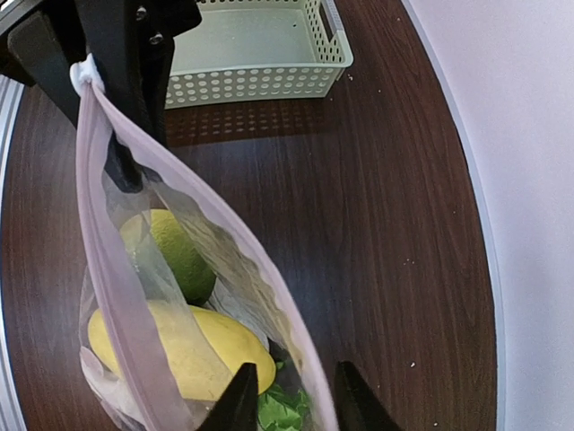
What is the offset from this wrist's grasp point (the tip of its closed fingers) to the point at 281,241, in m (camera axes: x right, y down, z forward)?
(-0.014, -0.023, 0.258)

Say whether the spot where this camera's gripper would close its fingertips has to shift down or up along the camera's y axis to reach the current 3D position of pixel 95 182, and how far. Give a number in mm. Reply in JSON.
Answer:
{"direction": "up", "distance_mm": 63}

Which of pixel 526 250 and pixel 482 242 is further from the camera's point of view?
pixel 482 242

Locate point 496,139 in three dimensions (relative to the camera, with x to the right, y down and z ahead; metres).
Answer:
(0.321, -0.116, 0.393)

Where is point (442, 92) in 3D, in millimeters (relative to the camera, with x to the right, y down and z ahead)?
(260, -209, 452)

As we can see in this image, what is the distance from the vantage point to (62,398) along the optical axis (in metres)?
0.257

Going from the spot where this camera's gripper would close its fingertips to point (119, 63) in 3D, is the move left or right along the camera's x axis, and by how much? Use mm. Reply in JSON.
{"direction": "left", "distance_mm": 56}

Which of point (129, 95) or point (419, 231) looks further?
point (419, 231)

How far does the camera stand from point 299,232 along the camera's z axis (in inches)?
14.01

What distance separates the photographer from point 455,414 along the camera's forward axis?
1.104 feet

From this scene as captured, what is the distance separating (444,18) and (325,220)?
1.484 feet

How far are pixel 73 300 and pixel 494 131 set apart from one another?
633mm

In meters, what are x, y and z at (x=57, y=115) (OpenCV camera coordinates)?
(-0.334, -0.141, 0.331)

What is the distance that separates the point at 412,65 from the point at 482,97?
133mm

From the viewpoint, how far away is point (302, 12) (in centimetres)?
42.8

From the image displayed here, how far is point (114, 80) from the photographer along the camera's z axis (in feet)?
0.261

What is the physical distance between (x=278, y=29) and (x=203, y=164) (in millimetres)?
254

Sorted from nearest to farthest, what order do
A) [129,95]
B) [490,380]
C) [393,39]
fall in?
[129,95]
[490,380]
[393,39]

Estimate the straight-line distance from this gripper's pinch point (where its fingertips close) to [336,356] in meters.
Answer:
0.270

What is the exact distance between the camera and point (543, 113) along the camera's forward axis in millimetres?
299

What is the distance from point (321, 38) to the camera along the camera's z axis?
1.246ft

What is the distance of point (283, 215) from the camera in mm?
357

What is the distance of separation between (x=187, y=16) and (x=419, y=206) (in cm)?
36.4

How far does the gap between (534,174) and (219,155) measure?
16.96 inches

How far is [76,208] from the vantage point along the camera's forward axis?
0.314 meters

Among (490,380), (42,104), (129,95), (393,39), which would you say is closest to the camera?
(129,95)

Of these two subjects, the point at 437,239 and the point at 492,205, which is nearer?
the point at 437,239
